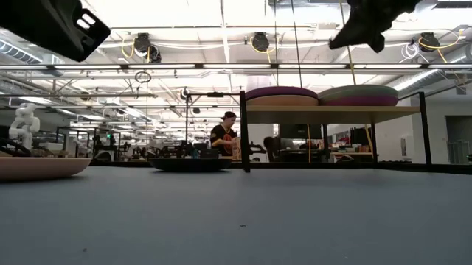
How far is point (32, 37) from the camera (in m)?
0.178
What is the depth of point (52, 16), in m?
0.185
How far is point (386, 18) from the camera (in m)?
0.419
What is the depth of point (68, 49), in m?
0.185
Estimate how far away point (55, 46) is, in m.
0.179
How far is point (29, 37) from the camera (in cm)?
17.7
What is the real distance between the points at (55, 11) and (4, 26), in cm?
3.7
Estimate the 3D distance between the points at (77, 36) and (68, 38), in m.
0.100
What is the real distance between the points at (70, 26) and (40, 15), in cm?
8.7
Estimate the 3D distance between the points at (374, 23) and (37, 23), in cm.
50.3
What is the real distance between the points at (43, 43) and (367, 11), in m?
0.459
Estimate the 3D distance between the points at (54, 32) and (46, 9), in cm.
2.3
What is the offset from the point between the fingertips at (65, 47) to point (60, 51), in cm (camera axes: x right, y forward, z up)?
-0.3, -0.1, -0.4
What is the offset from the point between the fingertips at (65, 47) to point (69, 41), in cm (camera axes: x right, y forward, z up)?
0.3, 0.1, 0.5
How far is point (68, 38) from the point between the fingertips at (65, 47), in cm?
0.8
